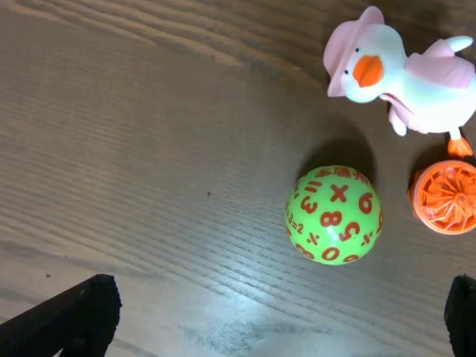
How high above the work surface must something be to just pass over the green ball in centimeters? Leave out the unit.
6.6
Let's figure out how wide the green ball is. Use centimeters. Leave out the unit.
6.0
